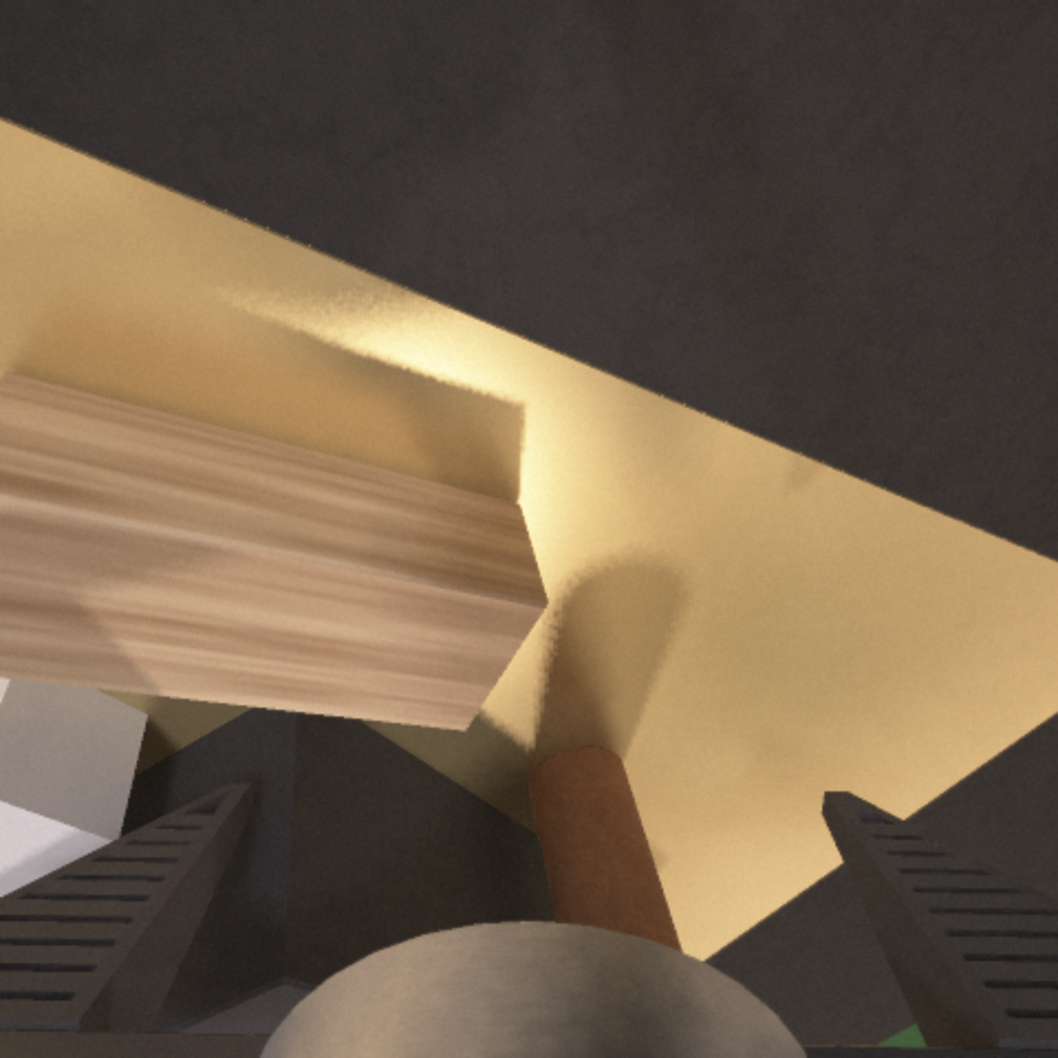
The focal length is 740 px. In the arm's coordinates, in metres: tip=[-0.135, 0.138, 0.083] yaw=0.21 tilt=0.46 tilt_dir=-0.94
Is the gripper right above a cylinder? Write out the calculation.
Cylinder: at (598, 847)
Spot straight below the gripper: (503, 646)
Gap right in the image ≈ 0.016 m
Gap up in the image ≈ -0.043 m
Image right, in the arm's axes = (cos(yaw), sin(yaw)) = (cos(0.21), sin(0.21)) = (0.978, 0.208)
Image up, in the arm's axes = (-sin(yaw), cos(yaw)) = (-0.208, 0.978)
Move = gap right · image right + gap up · image up = 0.016 · (0.978, 0.208) + (-0.043) · (-0.208, 0.978) = (0.025, -0.039) m
Goal = tip + move = (-0.135, 0.138) + (0.025, -0.039) = (-0.110, 0.099) m
Length of the move = √(0.025² + (-0.039)²) = 0.046 m
Lined up (within 0.02 m)? 0.046 ≥ 0.02, so no
